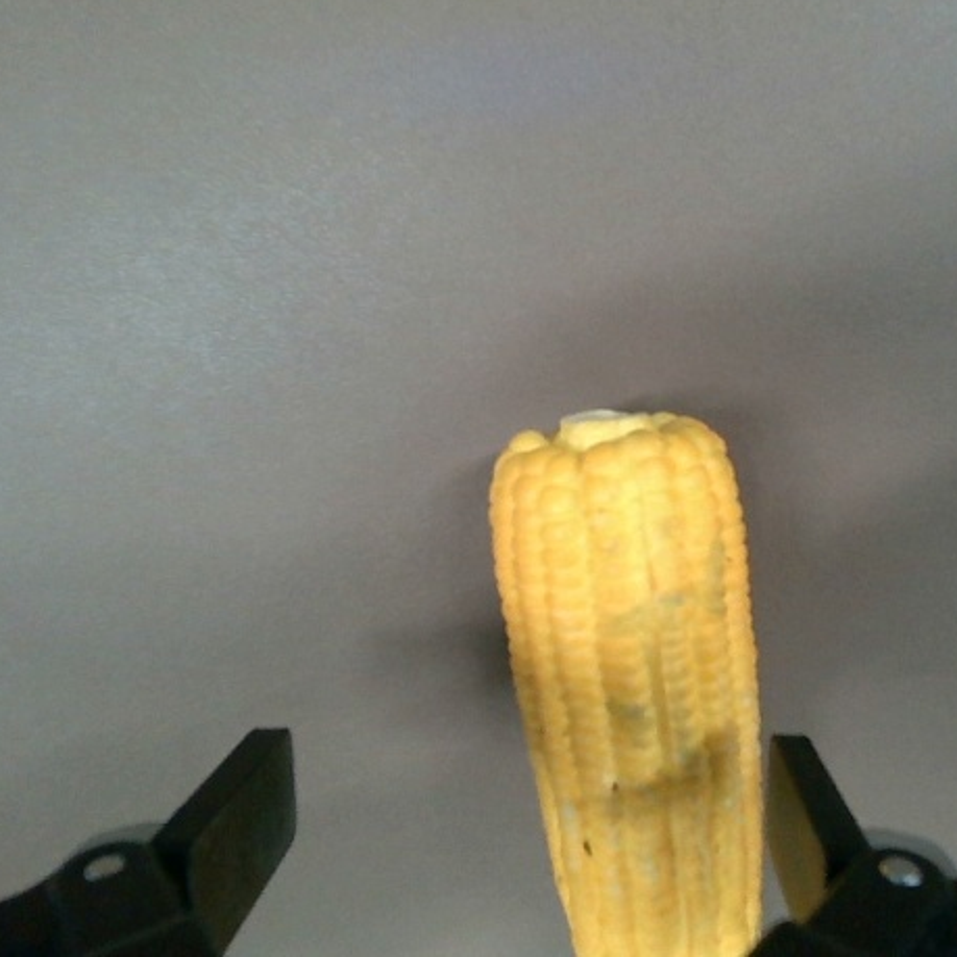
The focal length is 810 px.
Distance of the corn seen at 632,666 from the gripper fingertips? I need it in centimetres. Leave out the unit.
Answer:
3.2
